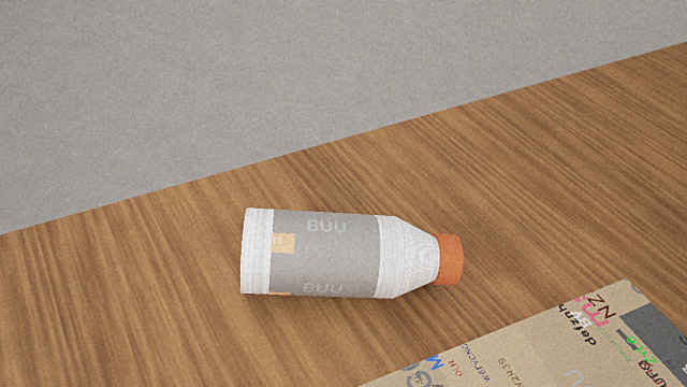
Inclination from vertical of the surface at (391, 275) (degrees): 25
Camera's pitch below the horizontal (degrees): 43
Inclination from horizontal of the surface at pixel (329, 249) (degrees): 34
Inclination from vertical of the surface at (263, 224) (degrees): 87
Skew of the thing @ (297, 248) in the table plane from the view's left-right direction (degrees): 3
